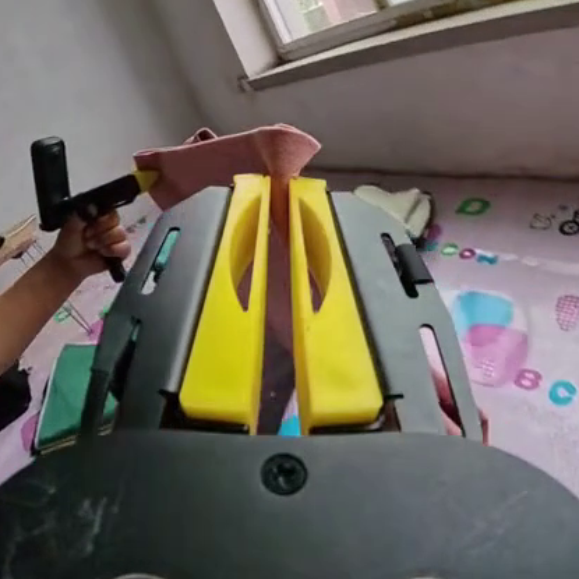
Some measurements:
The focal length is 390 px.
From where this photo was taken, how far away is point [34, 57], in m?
1.541m
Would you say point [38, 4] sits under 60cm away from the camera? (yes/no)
no
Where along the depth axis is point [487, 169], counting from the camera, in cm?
112.0cm
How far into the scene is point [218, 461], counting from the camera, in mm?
56mm
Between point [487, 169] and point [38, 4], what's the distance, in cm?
226.7cm
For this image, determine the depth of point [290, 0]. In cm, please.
144.7cm
